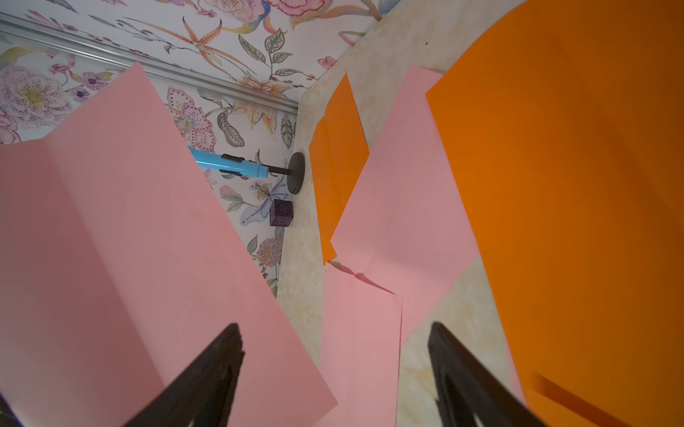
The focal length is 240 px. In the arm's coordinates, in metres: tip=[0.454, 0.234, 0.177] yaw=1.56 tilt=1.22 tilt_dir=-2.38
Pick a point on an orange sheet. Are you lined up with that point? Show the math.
Orange sheet: pixel (556, 105)
Where the gripper would land if it went straight down: (538, 315)
Offset right in the image ≈ 0.038 m
Offset up in the image ≈ 0.133 m
Image right, in the arm's axes = (cos(yaw), sin(yaw)) = (cos(1.56), sin(1.56)) = (0.011, 1.000)
Image up, in the arm's axes = (-sin(yaw), cos(yaw)) = (-1.000, 0.011)
Move = offset right * image right + offset up * image up = 0.038 * (0.011, 1.000) + 0.133 * (-1.000, 0.011) = (-0.133, 0.039) m
Target = tip + move = (0.454, 0.234) + (-0.133, 0.039) = (0.321, 0.273) m
Length of the move = sqrt((-0.133)^2 + 0.039^2) = 0.139 m
Lined up (within 0.02 m)? 0.139 >= 0.02, so no
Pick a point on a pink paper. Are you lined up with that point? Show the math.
Pink paper: pixel (402, 237)
Where the gripper would land if it went straight down: (538, 315)
Offset right in the image ≈ -0.126 m
Offset up in the image ≈ 0.067 m
Image right, in the arm's axes = (cos(yaw), sin(yaw)) = (cos(1.56), sin(1.56)) = (0.011, 1.000)
Image up, in the arm's axes = (-sin(yaw), cos(yaw)) = (-1.000, 0.011)
Move = offset right * image right + offset up * image up = -0.126 * (0.011, 1.000) + 0.067 * (-1.000, 0.011) = (-0.068, -0.125) m
Target = tip + move = (0.454, 0.234) + (-0.068, -0.125) = (0.386, 0.109) m
Length of the move = sqrt((-0.068)^2 + (-0.125)^2) = 0.142 m
Lined up (within 0.02 m)? 0.142 >= 0.02, so no
